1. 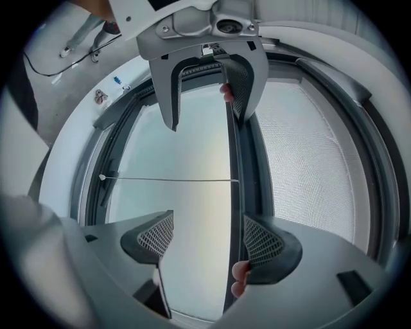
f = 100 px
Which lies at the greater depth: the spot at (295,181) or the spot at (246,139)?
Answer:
The spot at (295,181)
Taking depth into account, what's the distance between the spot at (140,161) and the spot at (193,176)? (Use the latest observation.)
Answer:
199 mm
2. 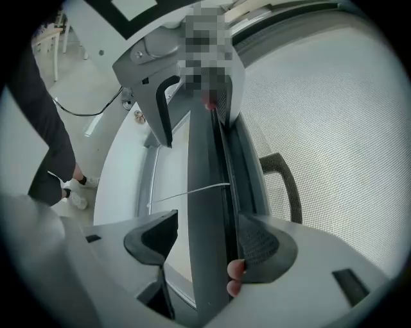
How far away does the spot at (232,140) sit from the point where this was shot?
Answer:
111 mm
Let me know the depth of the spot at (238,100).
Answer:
103 mm
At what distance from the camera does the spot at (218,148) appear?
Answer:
122 mm
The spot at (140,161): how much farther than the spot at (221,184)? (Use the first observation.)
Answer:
85 mm
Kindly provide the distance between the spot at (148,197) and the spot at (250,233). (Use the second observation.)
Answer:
753 mm
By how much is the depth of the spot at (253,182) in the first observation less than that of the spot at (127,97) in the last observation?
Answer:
784 mm
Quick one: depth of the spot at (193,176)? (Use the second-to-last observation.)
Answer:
215 mm
